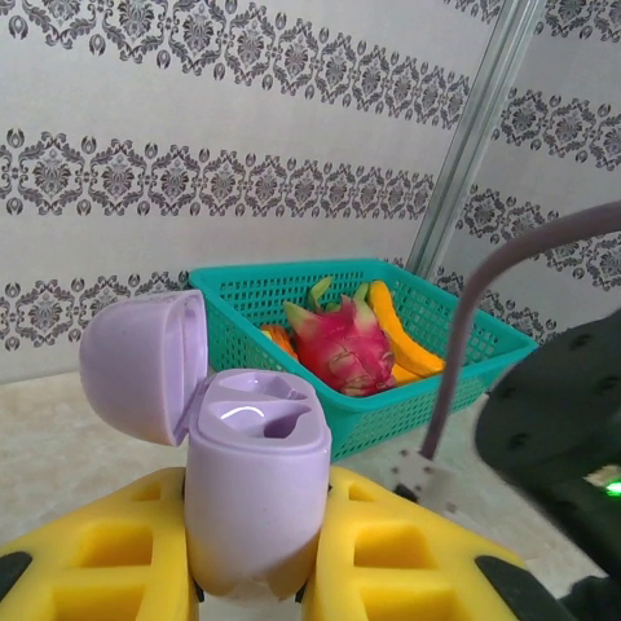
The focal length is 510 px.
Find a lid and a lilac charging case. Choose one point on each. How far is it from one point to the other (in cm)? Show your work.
Lid: at (142, 355), depth ≈ 7.9 cm
Lilac charging case: at (254, 426), depth ≈ 7.9 cm
Gap in the image plane ≈ 2.0 cm
Depth gap = 7.9 − 7.9 = 0.0 cm
Total distance = √(gap in the image plane² + depth gap²) = √(2.0² + 0.0²) = 2.0 cm
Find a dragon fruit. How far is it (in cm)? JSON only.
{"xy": [340, 343], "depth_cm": 52.7}
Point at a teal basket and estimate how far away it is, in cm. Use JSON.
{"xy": [246, 296], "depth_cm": 61.1}
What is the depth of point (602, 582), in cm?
17.1
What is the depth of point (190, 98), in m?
0.472
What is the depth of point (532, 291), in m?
0.700
